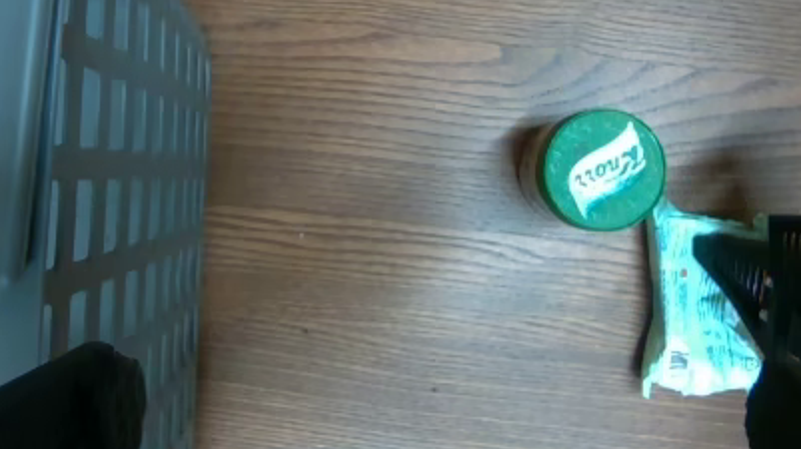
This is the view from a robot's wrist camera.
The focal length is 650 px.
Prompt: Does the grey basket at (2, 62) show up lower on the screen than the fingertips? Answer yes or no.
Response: no

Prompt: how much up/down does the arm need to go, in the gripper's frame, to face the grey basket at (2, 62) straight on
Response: up by 2.6 cm

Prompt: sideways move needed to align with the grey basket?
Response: left by 9.9 cm

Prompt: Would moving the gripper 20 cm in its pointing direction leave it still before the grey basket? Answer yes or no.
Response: no

